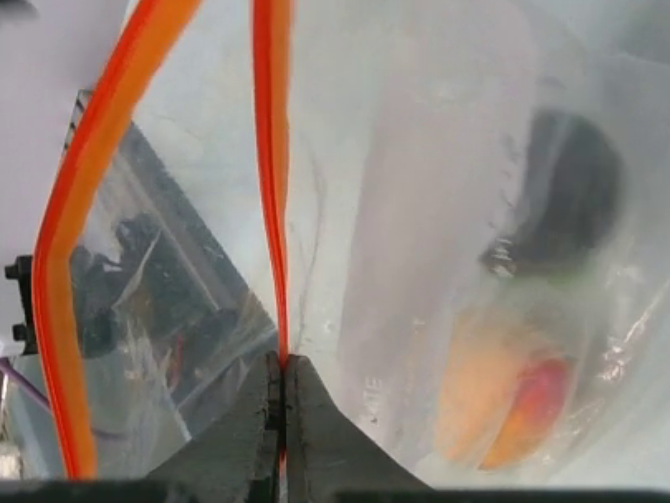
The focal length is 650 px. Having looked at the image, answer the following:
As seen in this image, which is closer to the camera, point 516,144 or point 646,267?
point 646,267

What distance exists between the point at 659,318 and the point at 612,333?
0.021 meters

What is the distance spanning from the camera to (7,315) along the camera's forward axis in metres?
0.471

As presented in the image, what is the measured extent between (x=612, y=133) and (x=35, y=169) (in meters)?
0.685

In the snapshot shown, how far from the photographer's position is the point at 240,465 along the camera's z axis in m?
0.084

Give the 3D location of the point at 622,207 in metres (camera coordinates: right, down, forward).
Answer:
(0.131, -0.020, 0.309)

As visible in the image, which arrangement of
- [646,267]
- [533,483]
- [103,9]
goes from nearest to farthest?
[646,267]
[533,483]
[103,9]

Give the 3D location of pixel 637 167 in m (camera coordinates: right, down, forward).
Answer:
(0.135, -0.038, 0.305)

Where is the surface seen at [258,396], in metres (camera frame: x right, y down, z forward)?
(-0.014, 0.025, 0.115)

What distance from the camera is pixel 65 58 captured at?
71.6 centimetres

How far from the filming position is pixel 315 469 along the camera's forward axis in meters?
0.083

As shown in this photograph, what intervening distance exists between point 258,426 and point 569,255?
261 millimetres

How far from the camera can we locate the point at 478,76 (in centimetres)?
37.0

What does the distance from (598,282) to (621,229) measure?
0.027 meters

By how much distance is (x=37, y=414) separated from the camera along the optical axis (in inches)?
33.79

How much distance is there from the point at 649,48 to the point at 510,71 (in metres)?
0.069

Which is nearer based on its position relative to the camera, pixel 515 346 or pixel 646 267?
pixel 646 267

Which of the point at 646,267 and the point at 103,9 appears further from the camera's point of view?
the point at 103,9

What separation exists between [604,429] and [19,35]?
65.6cm

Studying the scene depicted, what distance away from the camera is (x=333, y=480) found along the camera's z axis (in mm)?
79

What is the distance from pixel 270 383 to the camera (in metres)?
0.122

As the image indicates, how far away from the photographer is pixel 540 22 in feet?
1.127

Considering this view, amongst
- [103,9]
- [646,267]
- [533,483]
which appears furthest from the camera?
[103,9]
